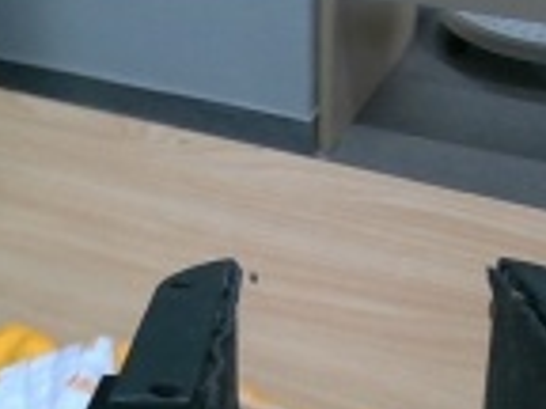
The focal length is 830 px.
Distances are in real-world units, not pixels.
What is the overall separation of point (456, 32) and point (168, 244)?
152.3cm

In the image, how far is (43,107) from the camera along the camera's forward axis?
21.26 inches

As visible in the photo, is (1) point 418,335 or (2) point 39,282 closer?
(1) point 418,335

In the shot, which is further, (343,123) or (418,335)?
(343,123)

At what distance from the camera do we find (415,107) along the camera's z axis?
168.3cm

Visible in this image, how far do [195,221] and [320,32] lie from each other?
1053 millimetres

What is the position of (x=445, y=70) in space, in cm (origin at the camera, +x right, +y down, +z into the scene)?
(37.6, -29.1, 181.9)

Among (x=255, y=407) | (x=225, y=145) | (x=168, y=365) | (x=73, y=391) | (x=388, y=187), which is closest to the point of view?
(x=168, y=365)

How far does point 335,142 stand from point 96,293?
1.210 m

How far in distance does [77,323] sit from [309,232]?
0.123 metres

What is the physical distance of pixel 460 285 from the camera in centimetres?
38.1

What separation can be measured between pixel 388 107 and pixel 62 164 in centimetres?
126.9

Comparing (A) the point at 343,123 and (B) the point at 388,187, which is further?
(A) the point at 343,123

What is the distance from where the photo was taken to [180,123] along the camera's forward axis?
160.4cm

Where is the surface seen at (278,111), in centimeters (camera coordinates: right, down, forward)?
(1.1, -16.8, 153.4)

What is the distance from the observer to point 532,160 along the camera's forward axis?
4.926 feet

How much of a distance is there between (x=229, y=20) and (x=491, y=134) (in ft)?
1.761

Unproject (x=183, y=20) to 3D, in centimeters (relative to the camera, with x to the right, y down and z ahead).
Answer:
(-15.8, -32.5, 150.9)

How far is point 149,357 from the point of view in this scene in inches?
3.10

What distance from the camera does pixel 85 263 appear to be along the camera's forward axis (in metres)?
0.404

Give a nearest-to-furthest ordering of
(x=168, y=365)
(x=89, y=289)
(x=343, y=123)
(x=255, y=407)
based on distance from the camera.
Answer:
(x=168, y=365)
(x=255, y=407)
(x=89, y=289)
(x=343, y=123)

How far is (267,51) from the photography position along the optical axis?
4.847ft

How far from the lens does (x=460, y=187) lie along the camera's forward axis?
143.9cm
